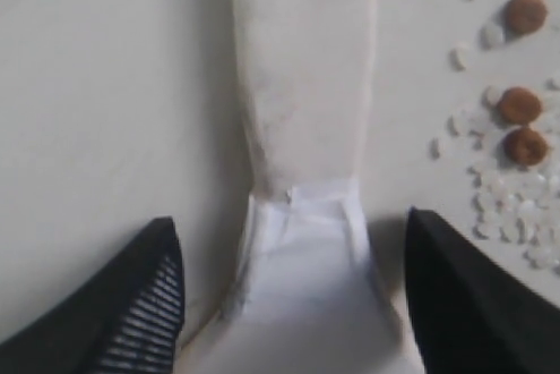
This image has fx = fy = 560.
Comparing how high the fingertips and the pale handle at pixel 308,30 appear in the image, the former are lower.
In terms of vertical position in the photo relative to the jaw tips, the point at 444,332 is further down.
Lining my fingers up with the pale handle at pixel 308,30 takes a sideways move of 0.2 cm right.
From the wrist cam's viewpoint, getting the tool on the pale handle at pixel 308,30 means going up.
